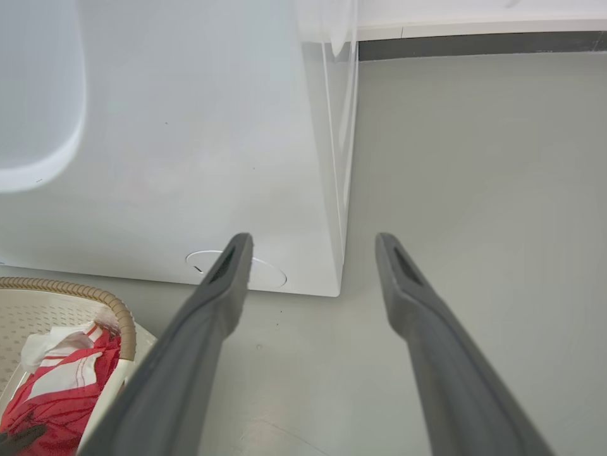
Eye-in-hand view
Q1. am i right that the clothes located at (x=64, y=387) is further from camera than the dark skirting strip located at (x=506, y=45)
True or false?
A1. False

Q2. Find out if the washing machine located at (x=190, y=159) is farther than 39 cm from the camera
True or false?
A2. False

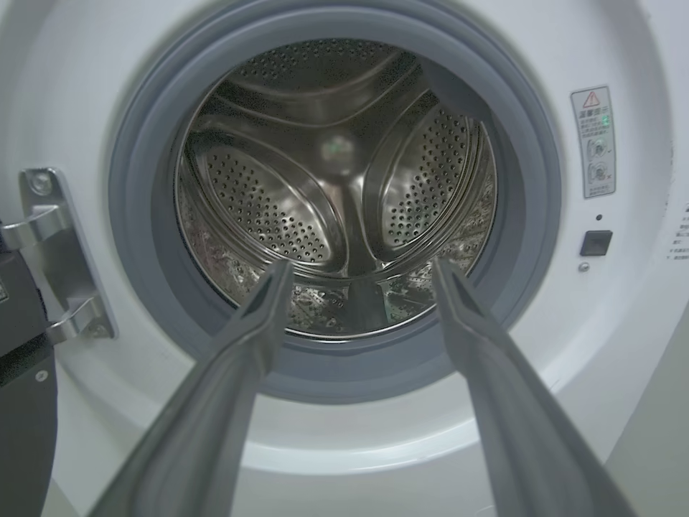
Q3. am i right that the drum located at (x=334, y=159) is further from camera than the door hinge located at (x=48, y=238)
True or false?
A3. True

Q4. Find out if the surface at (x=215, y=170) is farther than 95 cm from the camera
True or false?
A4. False

